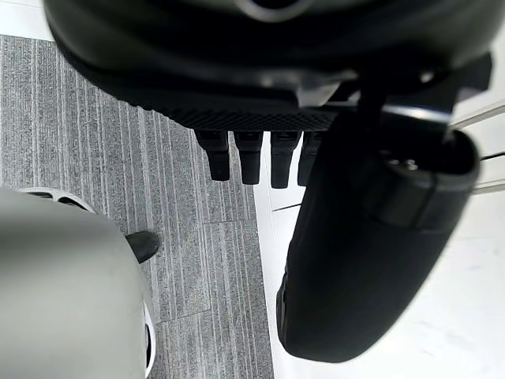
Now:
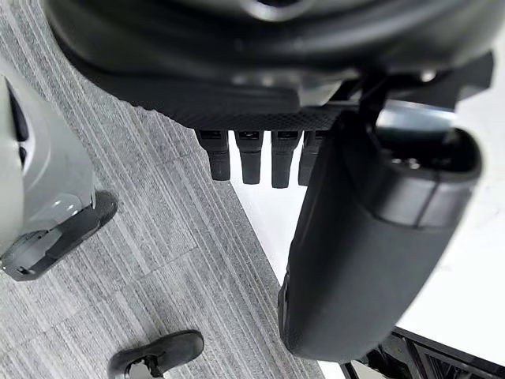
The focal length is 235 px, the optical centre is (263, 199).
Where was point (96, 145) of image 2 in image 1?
[163, 192]
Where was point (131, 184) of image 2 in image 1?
[177, 233]
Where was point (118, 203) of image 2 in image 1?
[160, 247]
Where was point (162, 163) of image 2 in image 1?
[209, 223]
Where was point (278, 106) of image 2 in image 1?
on the gripper
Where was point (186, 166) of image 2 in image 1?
[228, 231]
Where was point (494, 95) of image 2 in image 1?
out of view
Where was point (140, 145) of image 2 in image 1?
[198, 202]
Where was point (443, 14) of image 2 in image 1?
on the gripper
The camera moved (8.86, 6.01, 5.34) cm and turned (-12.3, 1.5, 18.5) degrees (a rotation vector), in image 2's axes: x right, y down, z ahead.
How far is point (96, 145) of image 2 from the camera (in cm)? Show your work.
In image 1: (163, 192)
Lens distortion: small
Corrected for the turn = (163, 192) rotated by (12.3, -1.5, -18.5) degrees = (149, 175)
Shift in x = 149 - 96 = 53 px
Pixels from centre = 149 - 263 = -114 px
Depth = (focal length * move right - pixels from centre * move ahead) / shift = (235 * 8.86 - (-114) * 5.34) / 53 = (2082.1 - (-608.76)) / 53 = 2690.86 / 53 = 50.8 cm
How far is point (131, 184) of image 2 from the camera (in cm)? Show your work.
In image 1: (177, 233)
Lens distortion: small
Corrected for the turn = (177, 233) rotated by (12.3, -1.5, -18.5) degrees = (179, 209)
Shift in x = 179 - 131 = 48 px
Pixels from centre = 179 - 263 = -84 px
Depth = (focal length * move right - pixels from centre * move ahead) / shift = (235 * 8.86 - (-84) * 5.34) / 48 = (2082.1 - (-448.56)) / 48 = 2530.66 / 48 = 52.7 cm
